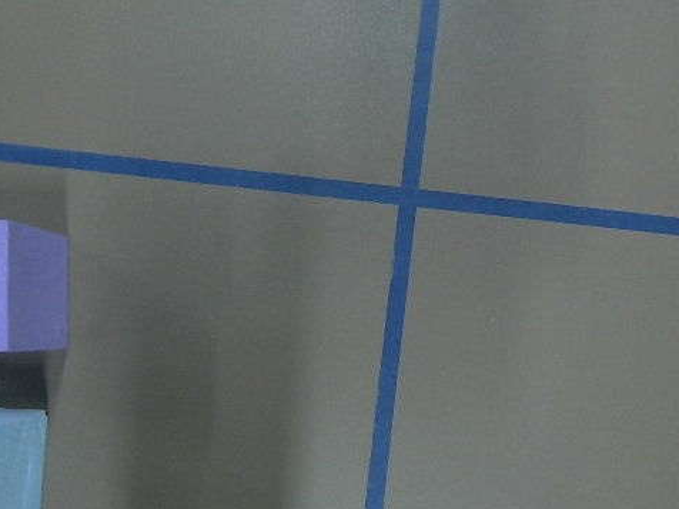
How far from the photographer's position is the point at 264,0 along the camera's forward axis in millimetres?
382

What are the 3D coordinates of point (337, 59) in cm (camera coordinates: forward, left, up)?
(37.7, 0.1, 11.0)

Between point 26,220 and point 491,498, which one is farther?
point 26,220

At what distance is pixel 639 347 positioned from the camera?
356mm

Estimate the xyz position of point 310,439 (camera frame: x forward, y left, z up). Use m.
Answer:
(0.359, 0.016, -0.102)

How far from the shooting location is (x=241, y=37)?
380 mm

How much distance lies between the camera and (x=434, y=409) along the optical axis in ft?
1.17

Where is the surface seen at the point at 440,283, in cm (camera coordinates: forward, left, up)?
(36.4, -5.6, -1.6)

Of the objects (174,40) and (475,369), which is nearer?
(475,369)

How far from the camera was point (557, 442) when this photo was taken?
1.158 ft

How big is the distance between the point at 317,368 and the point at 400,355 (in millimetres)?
46

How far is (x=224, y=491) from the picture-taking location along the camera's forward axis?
0.36 metres

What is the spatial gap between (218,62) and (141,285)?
132 millimetres

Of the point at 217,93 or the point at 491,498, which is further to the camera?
the point at 217,93

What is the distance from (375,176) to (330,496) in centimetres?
17.9

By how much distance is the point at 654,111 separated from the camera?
36.7 cm

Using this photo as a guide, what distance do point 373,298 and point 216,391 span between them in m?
0.10

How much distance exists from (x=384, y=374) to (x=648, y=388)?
14.7cm

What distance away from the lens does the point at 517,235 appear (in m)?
0.36

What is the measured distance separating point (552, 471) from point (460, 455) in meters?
0.05

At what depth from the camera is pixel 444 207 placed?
36.7cm
